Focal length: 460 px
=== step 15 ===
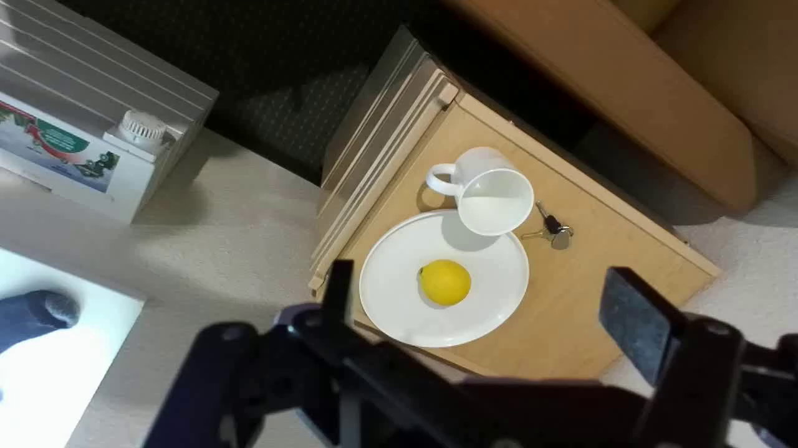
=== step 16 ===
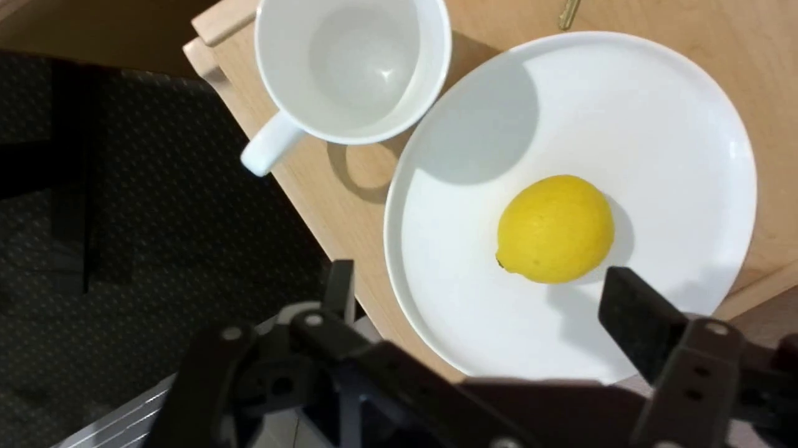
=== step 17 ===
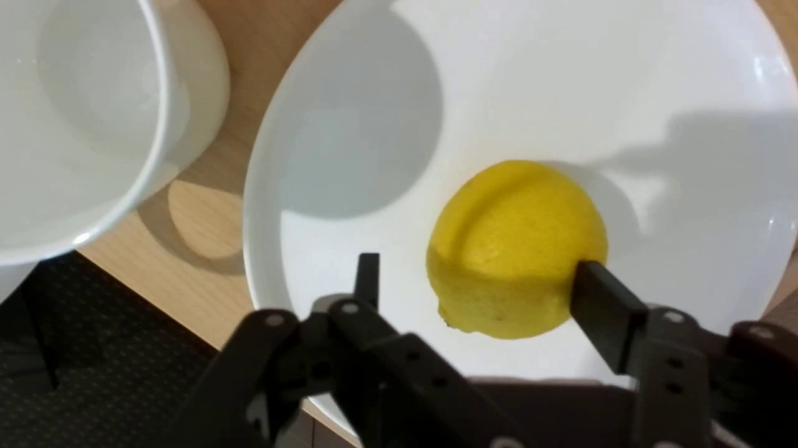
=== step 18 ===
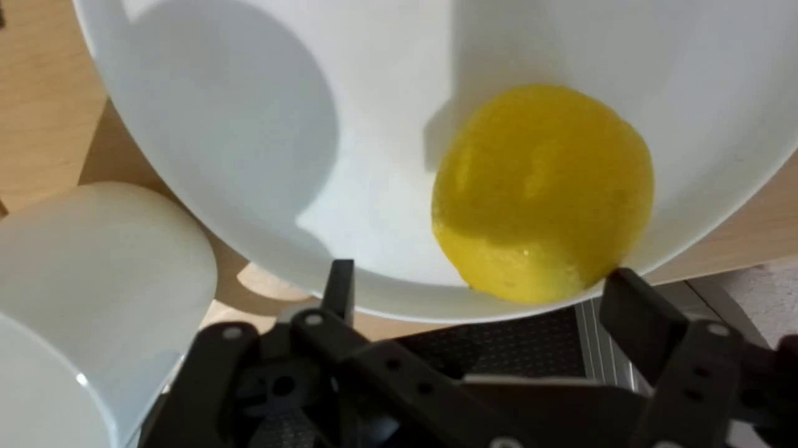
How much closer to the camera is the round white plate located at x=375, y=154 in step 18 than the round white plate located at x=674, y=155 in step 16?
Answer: 0.135 meters.
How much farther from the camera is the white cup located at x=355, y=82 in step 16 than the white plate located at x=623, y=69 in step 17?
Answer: 0.100 meters.
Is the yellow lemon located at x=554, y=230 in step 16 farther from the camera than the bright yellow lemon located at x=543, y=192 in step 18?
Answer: Yep.
